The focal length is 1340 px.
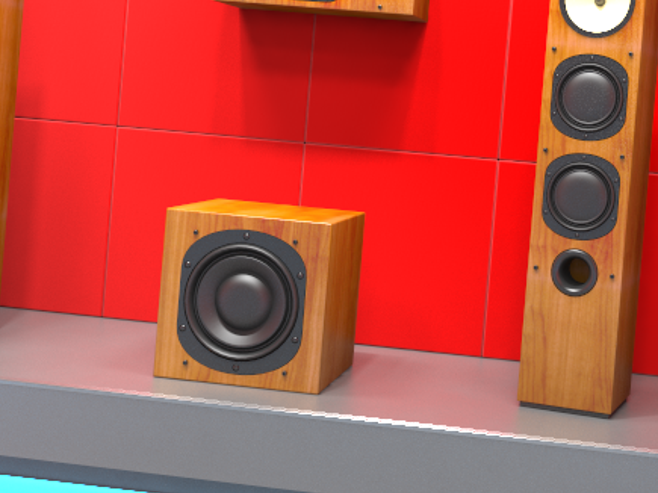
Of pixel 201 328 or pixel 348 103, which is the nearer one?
pixel 201 328

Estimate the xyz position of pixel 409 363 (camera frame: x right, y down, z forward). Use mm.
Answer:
(194, 280, 3259)

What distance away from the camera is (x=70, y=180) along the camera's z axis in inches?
142

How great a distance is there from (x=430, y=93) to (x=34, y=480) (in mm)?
1291

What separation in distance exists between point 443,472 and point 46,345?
1.06 m

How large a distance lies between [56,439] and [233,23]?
1195mm

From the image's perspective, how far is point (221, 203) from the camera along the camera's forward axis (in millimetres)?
3108

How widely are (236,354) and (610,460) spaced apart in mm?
818

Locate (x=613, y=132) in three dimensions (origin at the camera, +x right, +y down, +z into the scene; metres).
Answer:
(0.59, -0.24, 2.74)

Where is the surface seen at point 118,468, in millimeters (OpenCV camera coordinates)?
(-412, 435, 2780)

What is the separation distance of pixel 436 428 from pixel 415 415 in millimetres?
117

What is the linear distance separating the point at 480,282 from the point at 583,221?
2.06ft

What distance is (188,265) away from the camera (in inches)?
114

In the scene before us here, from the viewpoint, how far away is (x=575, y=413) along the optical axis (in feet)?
9.28

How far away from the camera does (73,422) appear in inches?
110

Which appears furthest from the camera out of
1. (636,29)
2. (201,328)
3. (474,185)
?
(474,185)

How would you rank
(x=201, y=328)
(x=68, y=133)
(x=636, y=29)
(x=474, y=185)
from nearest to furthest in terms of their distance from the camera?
(x=636, y=29) → (x=201, y=328) → (x=474, y=185) → (x=68, y=133)

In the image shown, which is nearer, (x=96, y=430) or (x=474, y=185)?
(x=96, y=430)

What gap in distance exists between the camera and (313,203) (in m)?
3.46

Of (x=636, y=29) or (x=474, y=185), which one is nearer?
(x=636, y=29)

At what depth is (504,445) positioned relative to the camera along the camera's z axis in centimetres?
260

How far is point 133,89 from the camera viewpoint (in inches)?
139

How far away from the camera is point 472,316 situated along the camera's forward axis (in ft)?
11.1
